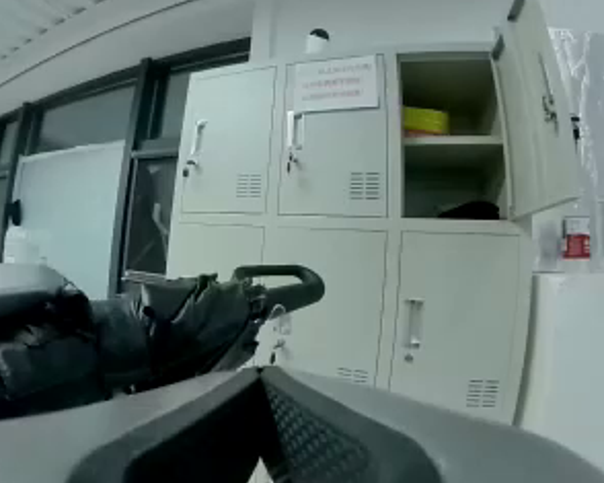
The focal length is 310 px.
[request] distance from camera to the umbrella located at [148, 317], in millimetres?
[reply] 168
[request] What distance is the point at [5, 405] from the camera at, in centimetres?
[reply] 10.1
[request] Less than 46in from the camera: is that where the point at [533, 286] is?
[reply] Yes
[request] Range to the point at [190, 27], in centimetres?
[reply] 147.8
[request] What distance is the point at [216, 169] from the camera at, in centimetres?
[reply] 78.6
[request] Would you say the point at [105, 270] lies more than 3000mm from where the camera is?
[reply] No
